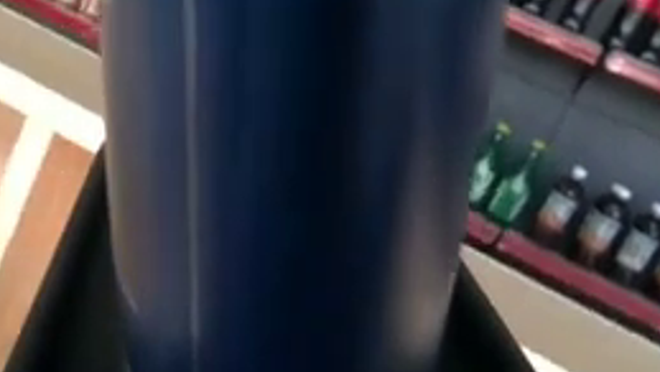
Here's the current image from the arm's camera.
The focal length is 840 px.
Estimate depth: the spot at pixel (656, 42). approximately 171 centimetres
Depth to the spot at pixel (279, 156), please. approximately 5 centimetres
what is distance of the spot at pixel (19, 169) to the camera approximately 41 centimetres
Which of the spot at pixel (623, 87) and the spot at pixel (1, 113) is the camera farther from? the spot at pixel (623, 87)
I want to know how far the spot at pixel (533, 256) is from the camera. approximately 172 centimetres
What's the distance to the spot at pixel (617, 57) from the camera position? approximately 172 centimetres
